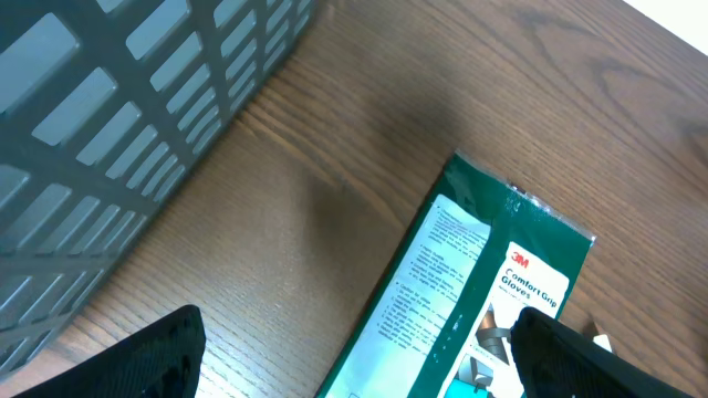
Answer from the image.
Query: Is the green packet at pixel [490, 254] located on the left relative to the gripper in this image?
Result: No.
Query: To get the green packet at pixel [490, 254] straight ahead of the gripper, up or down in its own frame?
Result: Down.
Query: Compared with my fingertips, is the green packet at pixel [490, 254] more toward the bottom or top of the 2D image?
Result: Top.
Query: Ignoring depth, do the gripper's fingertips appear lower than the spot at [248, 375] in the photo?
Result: No.
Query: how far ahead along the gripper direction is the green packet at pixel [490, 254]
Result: 163 mm.
